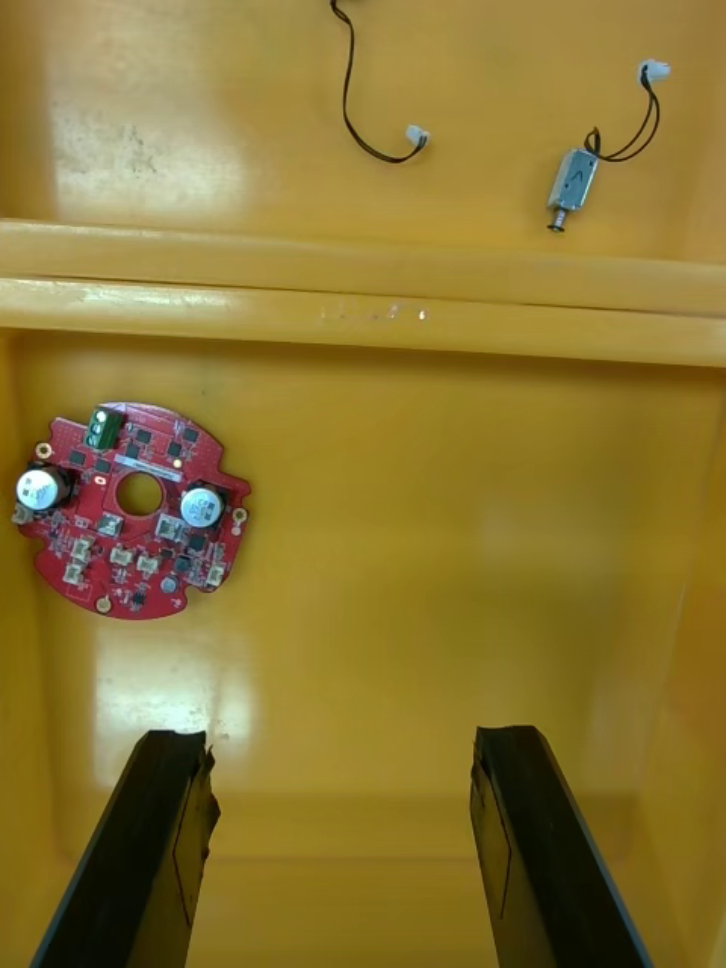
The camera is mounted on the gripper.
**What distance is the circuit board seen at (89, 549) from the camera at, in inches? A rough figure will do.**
10 in

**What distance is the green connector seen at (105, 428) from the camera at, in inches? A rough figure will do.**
9 in

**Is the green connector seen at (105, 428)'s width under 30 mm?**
yes

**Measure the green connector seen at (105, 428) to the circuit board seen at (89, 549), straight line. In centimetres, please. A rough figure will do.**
5 cm

